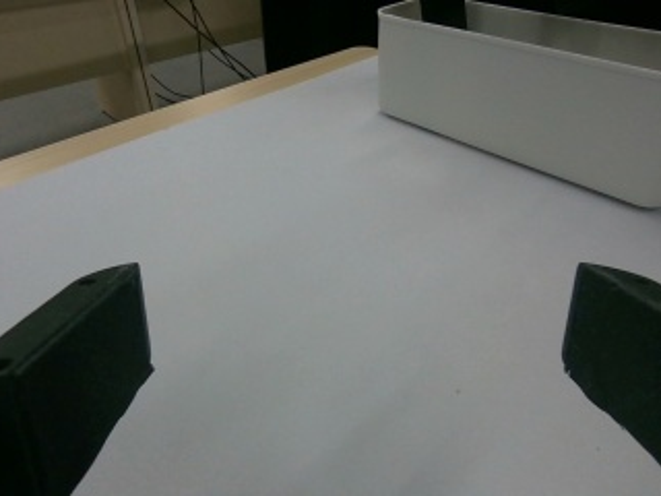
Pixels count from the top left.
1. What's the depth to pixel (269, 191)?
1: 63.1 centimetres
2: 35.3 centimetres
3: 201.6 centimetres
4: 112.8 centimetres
2
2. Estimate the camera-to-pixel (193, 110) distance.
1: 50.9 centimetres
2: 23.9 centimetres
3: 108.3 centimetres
1
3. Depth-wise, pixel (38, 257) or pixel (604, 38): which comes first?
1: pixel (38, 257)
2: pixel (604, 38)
1
